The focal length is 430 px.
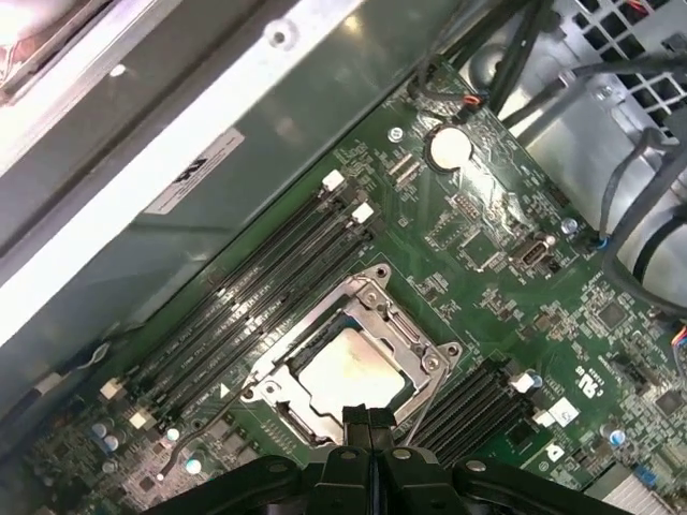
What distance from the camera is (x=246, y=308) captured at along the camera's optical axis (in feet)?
0.723

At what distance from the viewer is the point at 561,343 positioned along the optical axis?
22.6 cm

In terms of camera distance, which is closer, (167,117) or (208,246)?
(167,117)

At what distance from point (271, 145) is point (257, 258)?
0.291ft

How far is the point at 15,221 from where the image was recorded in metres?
0.068

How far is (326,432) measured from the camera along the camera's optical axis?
219mm

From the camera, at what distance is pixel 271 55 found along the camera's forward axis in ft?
0.222

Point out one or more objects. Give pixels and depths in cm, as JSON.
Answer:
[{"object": "cpu", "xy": [346, 371], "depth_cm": 21.6}]

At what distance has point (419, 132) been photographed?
0.216 m

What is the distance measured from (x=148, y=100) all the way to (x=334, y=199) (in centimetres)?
14.7

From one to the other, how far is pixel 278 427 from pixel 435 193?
149mm

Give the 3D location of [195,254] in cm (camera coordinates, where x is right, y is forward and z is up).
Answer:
(-6.5, 18.7, 0.4)

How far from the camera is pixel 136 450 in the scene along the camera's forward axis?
0.743 feet

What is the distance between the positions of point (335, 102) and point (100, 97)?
10.3 cm

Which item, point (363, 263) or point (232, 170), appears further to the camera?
point (363, 263)

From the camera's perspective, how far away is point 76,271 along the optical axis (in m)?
0.070

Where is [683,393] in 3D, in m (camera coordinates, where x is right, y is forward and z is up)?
(0.186, 0.229, -0.071)

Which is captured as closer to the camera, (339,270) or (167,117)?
(167,117)
